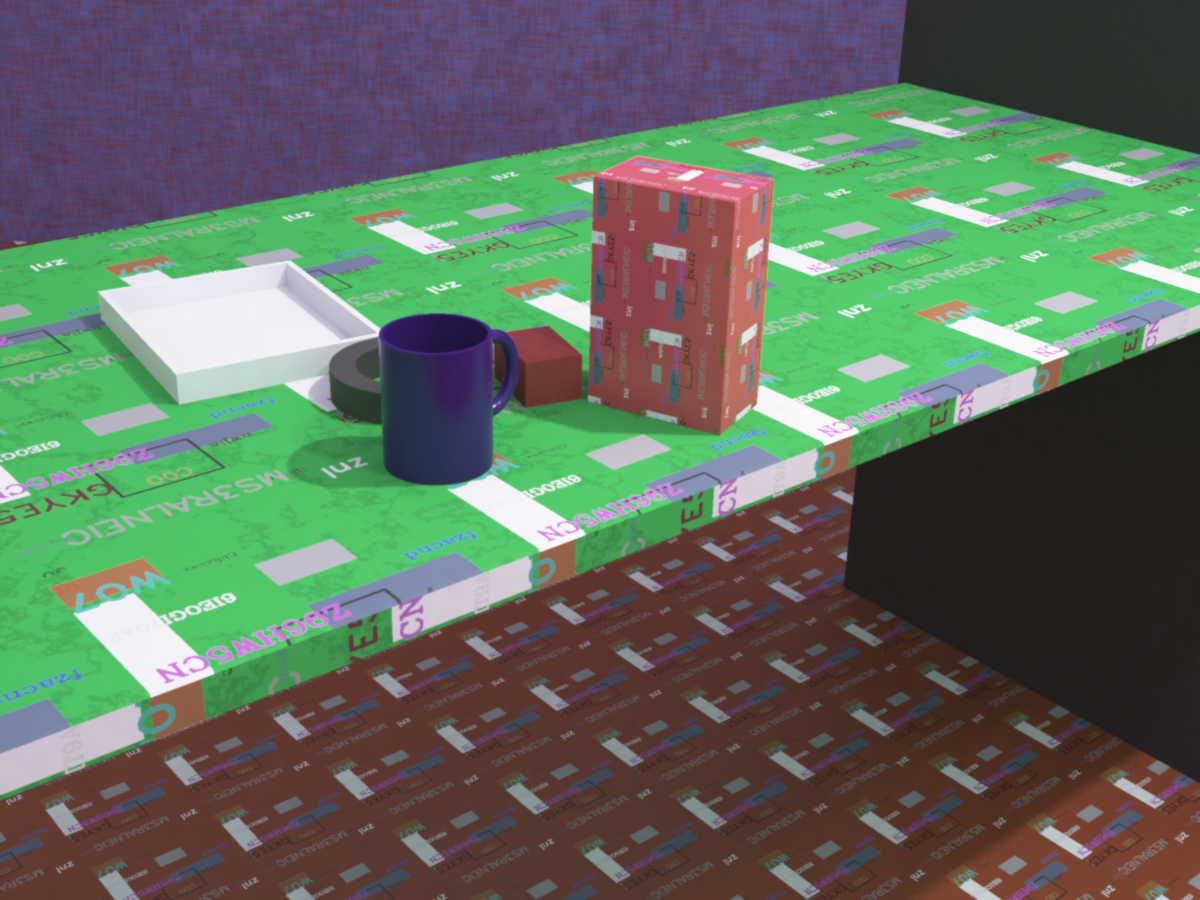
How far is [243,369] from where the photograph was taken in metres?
1.127

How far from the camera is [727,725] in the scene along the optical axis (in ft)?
7.000

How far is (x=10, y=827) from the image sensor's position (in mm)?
1906

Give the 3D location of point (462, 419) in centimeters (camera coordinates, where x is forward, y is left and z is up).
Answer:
(99.3, 8.8, 1.9)

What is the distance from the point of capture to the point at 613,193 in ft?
3.466

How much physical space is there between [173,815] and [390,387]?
3.728 ft

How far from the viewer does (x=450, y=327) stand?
1034 mm

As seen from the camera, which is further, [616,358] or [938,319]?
[938,319]

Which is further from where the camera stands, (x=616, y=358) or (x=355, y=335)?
(x=355, y=335)

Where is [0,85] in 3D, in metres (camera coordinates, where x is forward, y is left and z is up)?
(3.735, 1.437, 0.873)

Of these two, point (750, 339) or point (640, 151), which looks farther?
point (640, 151)

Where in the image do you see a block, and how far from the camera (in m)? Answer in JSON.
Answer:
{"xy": [543, 367], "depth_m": 1.113}

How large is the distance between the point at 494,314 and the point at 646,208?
273 mm

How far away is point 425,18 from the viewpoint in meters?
3.693

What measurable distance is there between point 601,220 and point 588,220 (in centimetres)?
46.3

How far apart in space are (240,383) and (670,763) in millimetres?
1092

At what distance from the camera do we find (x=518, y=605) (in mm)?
2401

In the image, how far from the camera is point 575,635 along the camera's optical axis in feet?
7.640

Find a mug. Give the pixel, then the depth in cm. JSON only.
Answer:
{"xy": [441, 396], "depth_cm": 98.0}
